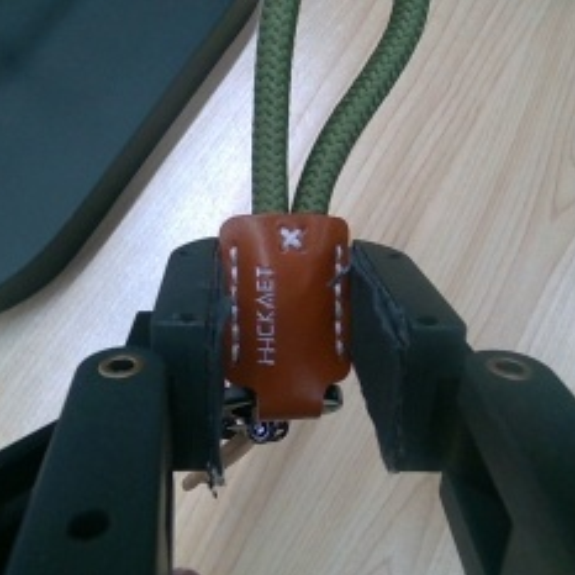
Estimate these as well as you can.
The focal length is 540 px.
Taking its longest dimension, the brown leather tag measures about three centimetres.
The brown leather tag has a width of two centimetres.
